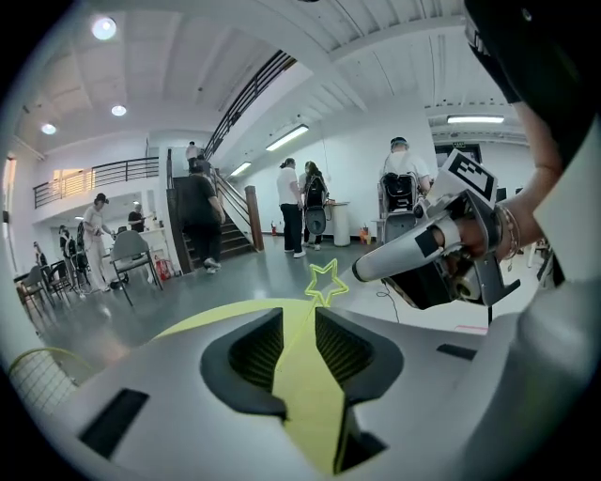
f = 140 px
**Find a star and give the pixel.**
(326, 283)

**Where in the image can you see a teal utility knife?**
no teal utility knife in this image

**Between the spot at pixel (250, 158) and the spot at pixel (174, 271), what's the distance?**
3.70m

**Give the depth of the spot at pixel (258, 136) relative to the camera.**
2.67m

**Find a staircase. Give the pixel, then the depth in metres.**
(236, 240), 2.72m

